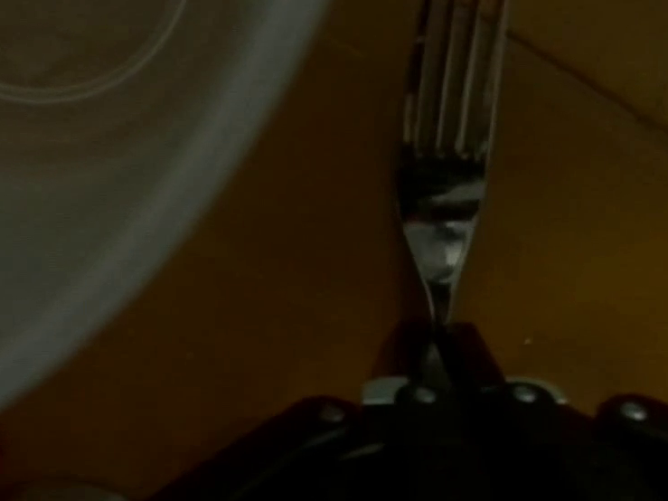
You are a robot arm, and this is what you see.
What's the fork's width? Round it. 2 cm.
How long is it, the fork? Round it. 7 cm.
